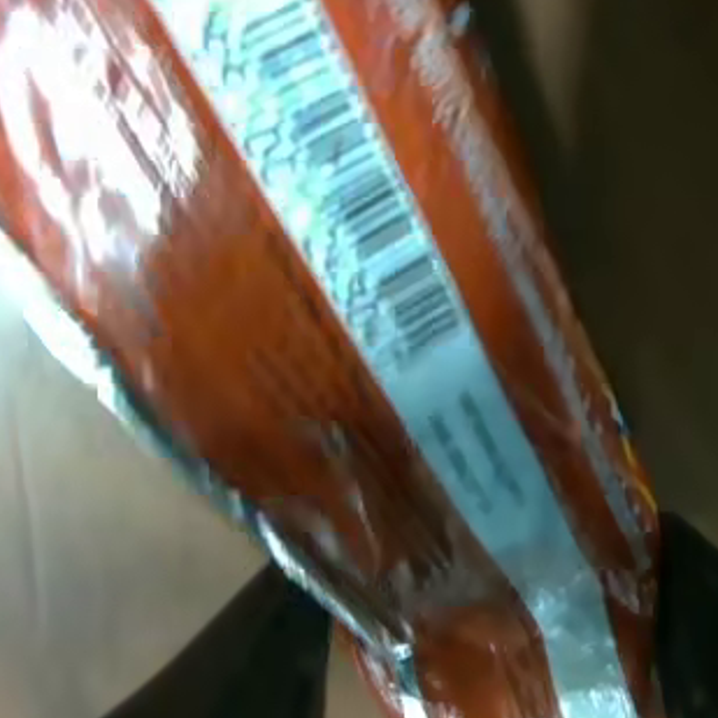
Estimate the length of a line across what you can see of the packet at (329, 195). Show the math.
True size ~ 4.5 cm
Opposite edges: (105, 400), (481, 58)
Size in the image = sqrt((481 - 105)**2 + (400 - 58)**2) = 508 px
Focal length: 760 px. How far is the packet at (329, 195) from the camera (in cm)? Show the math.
Distance = focal length * true size / size in the image = 760 * 4.5 / 508 = 6.7 cm
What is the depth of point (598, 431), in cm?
7.9
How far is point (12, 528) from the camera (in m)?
0.09
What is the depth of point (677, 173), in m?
0.09
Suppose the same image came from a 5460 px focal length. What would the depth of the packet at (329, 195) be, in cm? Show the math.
Distance = focal length * true size / size in the image = 5460 * 4.5 / 508 = 48.4 cm
